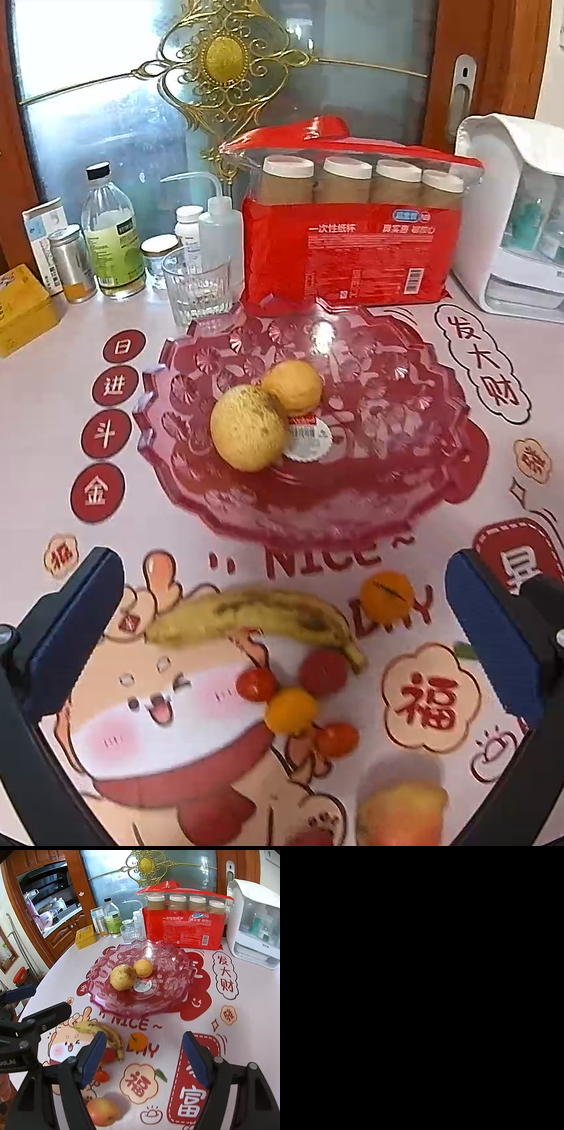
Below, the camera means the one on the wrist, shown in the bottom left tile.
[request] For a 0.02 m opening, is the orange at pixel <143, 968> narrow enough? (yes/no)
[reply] no
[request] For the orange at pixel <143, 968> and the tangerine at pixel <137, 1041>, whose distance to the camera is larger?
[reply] the orange
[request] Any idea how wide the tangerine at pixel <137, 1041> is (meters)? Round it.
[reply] 0.04 m
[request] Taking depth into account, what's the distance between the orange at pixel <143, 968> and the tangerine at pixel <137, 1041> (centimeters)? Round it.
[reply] 19 cm
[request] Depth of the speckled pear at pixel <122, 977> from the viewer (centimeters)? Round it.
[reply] 31 cm
